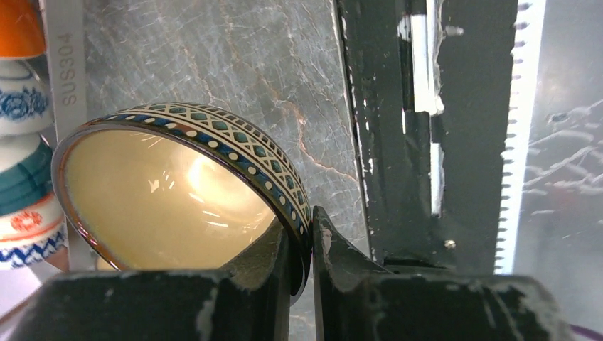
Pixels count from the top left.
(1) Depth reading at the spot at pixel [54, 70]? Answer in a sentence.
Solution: The estimated depth of the spot at pixel [54, 70] from the camera is 24.3 cm.
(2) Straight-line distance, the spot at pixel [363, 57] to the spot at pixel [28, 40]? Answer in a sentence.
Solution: The distance from the spot at pixel [363, 57] to the spot at pixel [28, 40] is 27.2 cm.
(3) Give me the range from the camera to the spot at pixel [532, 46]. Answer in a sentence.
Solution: The depth at the spot at pixel [532, 46] is 19.9 cm.
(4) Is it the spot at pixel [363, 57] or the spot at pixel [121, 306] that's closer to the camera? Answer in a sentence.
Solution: Comparing the spot at pixel [363, 57] with the spot at pixel [121, 306], the nearer to the camera is the spot at pixel [121, 306].
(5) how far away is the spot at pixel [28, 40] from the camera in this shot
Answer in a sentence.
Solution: Measured from the camera, the spot at pixel [28, 40] is 24.8 cm away.
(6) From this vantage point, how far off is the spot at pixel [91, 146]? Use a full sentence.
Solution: The distance between the camera and the spot at pixel [91, 146] comes out to 12.7 cm.
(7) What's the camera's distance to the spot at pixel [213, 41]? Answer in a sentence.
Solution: The spot at pixel [213, 41] has a depth from the camera of 26.9 cm.
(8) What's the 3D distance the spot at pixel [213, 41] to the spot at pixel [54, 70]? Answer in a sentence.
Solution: distance from the spot at pixel [213, 41] to the spot at pixel [54, 70] is roughly 12.7 cm
